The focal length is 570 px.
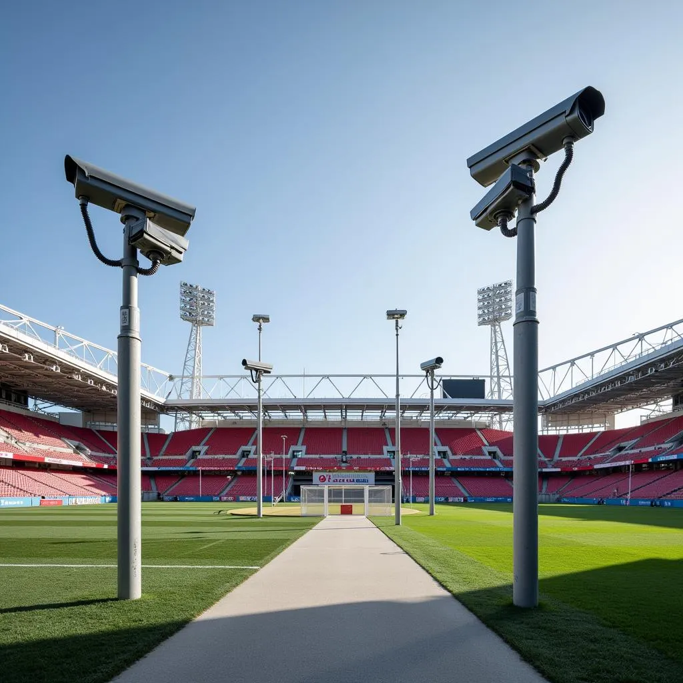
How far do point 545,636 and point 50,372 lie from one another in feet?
174

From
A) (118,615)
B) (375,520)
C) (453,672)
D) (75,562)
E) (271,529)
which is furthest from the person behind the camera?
(375,520)

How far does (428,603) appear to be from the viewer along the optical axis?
8.25 metres

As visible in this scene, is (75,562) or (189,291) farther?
(189,291)

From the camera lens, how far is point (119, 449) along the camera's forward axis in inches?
321

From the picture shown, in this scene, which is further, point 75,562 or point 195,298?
point 195,298

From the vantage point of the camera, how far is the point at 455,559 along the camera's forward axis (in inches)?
523

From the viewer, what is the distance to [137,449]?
8383mm

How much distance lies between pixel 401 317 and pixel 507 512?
17.5 meters

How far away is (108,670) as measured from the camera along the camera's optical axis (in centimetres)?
525

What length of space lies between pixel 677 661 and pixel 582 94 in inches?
259

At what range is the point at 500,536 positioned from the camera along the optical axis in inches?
768

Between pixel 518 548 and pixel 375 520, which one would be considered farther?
pixel 375 520

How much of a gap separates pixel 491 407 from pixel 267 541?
168ft

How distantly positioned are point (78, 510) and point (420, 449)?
3868cm

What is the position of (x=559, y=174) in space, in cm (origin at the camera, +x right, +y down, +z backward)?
(294, -225, -770)

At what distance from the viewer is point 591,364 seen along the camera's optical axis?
5791 cm

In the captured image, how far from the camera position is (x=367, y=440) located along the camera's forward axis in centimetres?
7012

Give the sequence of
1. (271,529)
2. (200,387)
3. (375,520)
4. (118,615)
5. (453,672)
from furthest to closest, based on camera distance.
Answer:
(200,387), (375,520), (271,529), (118,615), (453,672)

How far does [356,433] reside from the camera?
2842 inches

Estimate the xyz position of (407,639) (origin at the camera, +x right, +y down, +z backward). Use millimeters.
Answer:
(734, 3303, -6312)

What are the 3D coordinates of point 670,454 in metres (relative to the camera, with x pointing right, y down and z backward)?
(27.88, 9.57, -48.31)

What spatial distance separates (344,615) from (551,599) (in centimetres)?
326
